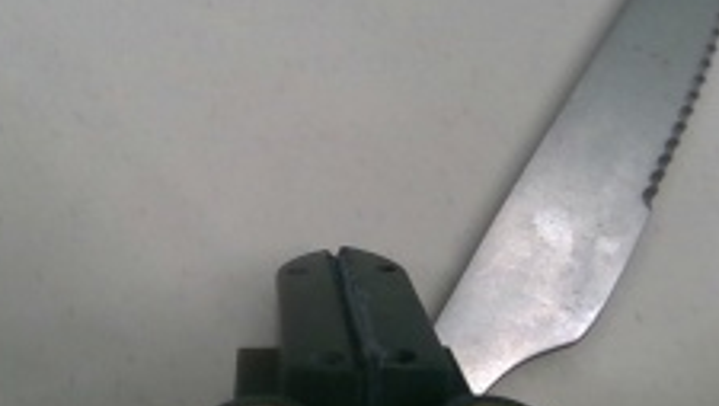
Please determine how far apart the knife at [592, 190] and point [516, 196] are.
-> 1.3 cm
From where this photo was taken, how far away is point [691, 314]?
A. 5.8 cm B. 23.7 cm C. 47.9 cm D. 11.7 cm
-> D.
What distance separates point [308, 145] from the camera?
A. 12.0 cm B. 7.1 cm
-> A.
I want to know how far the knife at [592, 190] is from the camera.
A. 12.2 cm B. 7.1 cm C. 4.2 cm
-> A.
